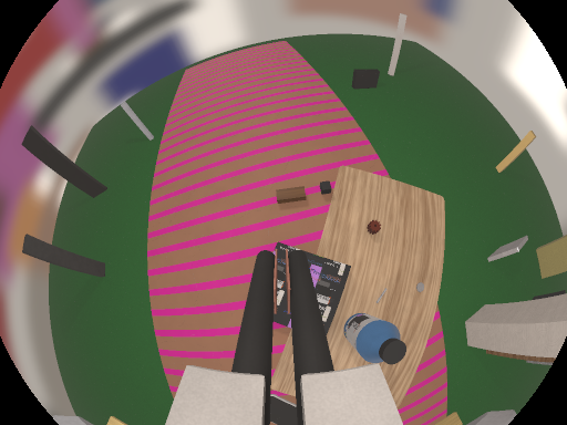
(1) What is the true 3D distance from the gear at [373, 227] to the block at [290, 195]? No need to be exact.
Solution: 0.18 m
(2) So is the gear at [373, 227] further from the camera than 0.6 m, would you say? Return a boolean.
Solution: false
(3) Estimate the true distance between the phone at [282, 411] and the bottle at [374, 339]. No need to be exact.
Solution: 0.26 m
(4) I want to know how far the bottle at [374, 339] is from the camera. No need to be exact.
Solution: 0.18 m
(5) From the camera, how far is the phone at [282, 411]? No need to be exact.
Solution: 0.23 m
